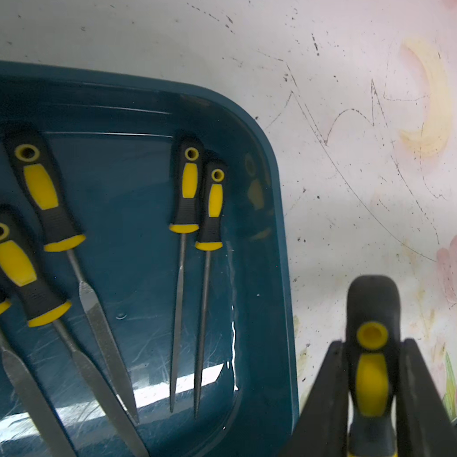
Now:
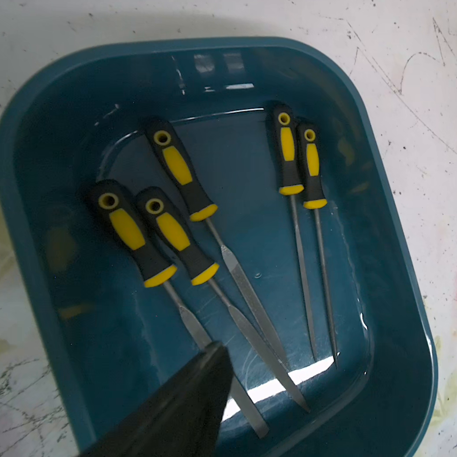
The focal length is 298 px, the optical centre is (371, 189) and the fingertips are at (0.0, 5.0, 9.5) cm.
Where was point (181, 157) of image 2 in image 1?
[48, 178]
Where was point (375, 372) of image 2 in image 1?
[234, 428]
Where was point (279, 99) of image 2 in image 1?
[191, 130]
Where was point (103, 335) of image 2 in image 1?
out of view
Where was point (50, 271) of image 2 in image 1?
out of view
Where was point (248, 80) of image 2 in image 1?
[155, 111]
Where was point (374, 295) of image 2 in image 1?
[252, 345]
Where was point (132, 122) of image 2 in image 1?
out of view
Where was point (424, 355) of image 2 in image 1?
[285, 412]
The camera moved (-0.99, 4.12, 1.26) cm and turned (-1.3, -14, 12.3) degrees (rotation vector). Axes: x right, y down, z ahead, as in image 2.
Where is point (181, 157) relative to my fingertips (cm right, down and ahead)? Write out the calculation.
Match in image 1: (48, 178)
Lens distortion: small
Without the rotation = (48, 178) rotated by (1.3, 14, -12.3) degrees = (178, 223)
Parallax in y = 223 - 157 = 66 px
Pixels from centre = 223 - 189 = 34 px
Depth = (focal length · move down - pixels from centre · move ahead) / parallax = (298 · 4.12 - 34 · 1.26) / 66 = (1227.76 - 42.84) / 66 = 1184.92 / 66 = 18.0 cm
Right of the camera = (x - centre x) · depth / focal length = (181 - 371) · 18.0 / 298 = -11.5 cm
Down from the camera = (y - centre y) · depth / focal length = (157 - 189) · 18.0 / 298 = -1.9 cm
Offset = (right, down, depth) - fingertips = (-11.5, -1.9, 18.0) - (0.0, 5.0, 9.5) = (-11.5, -6.9, 8.5) cm
Between the fingers? no
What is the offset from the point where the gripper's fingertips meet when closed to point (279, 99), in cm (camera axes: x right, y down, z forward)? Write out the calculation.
Match in image 1: (191, 130)
Lens distortion: small
Without the rotation = (191, 130) rotated by (1.3, 14, -12.3) degrees = (270, 158)
Parallax in y = 158 - 99 = 59 px
Pixels from centre = 158 - 189 = -31 px
Depth = (focal length · move down - pixels from centre · move ahead) / parallax = (298 · 4.12 - (-31) · 1.26) / 59 = (1227.76 - (-39.06)) / 59 = 1266.82 / 59 = 21.5 cm
Right of the camera ≈ -6.6 cm
Down from the camera ≈ -6.1 cm
Offset = (right, down, depth) - fingertips = (-6.6, -6.1, 21.5) - (0.0, 5.0, 9.5) = (-6.6, -11.1, 12.0) cm
Between the fingers? no
